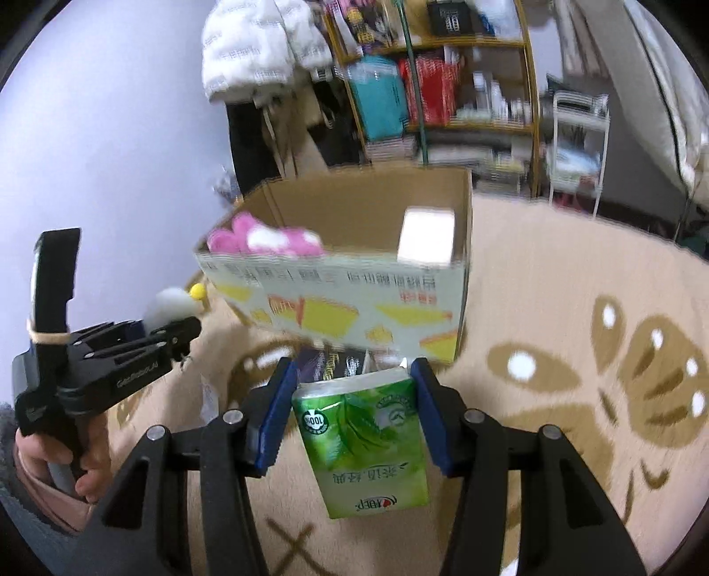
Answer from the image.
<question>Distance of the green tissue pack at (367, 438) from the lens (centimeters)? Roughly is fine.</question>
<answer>10 centimeters or so.</answer>
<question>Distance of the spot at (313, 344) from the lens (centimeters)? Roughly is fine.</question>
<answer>27 centimeters or so.</answer>
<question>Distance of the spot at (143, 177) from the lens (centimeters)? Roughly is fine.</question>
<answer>79 centimeters or so.</answer>
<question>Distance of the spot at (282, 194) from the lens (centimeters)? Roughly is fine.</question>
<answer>32 centimeters or so.</answer>
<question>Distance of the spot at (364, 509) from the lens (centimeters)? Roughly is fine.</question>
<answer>10 centimeters or so.</answer>
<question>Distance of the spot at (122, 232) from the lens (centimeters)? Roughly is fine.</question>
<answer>78 centimeters or so.</answer>
